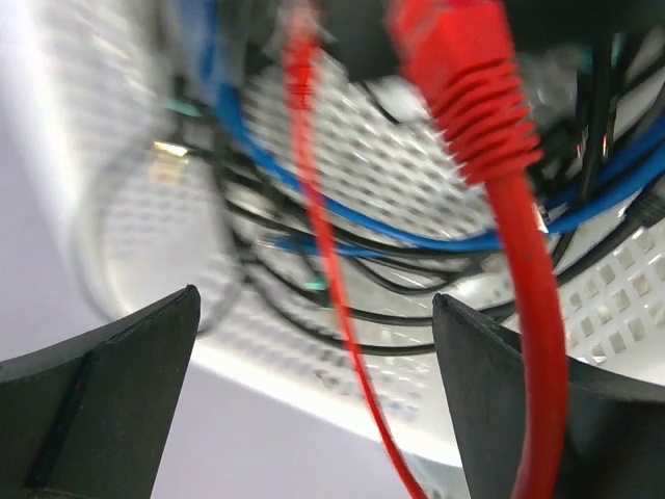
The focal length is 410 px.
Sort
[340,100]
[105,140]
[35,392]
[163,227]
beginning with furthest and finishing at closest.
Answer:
[163,227] > [340,100] > [105,140] > [35,392]

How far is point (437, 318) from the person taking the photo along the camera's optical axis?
145 millimetres

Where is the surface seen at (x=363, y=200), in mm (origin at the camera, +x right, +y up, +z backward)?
(20, 32, -252)

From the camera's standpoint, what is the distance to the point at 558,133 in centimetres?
18.0

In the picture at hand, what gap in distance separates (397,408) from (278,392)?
0.077 metres

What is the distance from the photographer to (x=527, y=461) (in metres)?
0.074

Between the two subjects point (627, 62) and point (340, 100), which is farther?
point (340, 100)

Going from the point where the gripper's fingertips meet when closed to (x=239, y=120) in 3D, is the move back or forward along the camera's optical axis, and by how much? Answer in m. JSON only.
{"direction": "forward", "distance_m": 0.035}

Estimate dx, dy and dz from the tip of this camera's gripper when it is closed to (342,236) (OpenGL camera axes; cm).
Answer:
(1.3, 2.7, -9.9)

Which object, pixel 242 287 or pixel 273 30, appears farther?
pixel 242 287

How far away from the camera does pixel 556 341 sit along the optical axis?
6.8 cm

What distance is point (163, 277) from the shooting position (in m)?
0.250

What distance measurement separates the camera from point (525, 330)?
0.070 metres

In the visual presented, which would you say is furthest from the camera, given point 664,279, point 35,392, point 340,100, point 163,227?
point 163,227

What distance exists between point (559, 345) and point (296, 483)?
363mm

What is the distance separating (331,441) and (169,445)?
0.627ft

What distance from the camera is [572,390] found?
0.065 meters

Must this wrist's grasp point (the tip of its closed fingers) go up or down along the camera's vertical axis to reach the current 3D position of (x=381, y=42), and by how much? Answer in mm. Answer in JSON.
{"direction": "up", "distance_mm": 90}

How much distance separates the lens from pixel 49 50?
0.475ft

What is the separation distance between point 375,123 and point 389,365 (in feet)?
0.521

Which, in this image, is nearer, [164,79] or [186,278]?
[164,79]

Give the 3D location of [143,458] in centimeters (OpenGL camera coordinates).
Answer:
(-5.0, -5.6, -10.8)

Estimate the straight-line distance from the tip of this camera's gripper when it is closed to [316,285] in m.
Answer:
0.116

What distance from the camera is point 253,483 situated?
32.6 centimetres

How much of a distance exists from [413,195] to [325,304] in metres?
0.090

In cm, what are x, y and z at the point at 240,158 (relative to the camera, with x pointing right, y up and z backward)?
(-4.7, 4.9, -21.2)

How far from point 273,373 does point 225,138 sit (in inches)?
5.75
